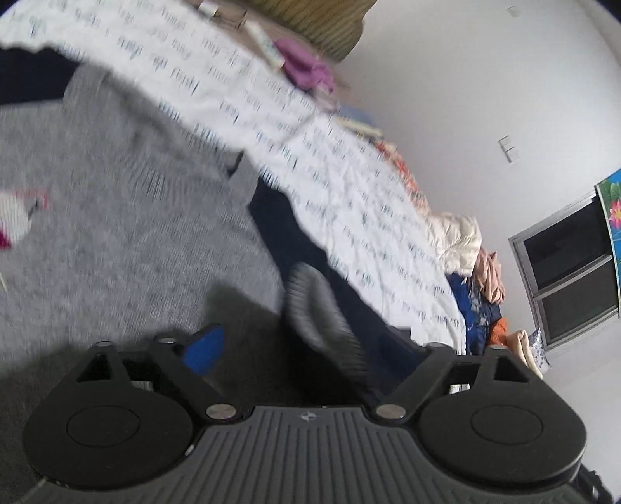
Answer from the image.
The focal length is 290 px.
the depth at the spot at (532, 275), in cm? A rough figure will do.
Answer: 169 cm.
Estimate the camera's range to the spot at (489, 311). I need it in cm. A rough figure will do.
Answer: 89 cm.
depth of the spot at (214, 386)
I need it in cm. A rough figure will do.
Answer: 15 cm.
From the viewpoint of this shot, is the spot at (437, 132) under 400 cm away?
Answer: Yes.
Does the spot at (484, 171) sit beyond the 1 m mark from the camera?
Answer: Yes.
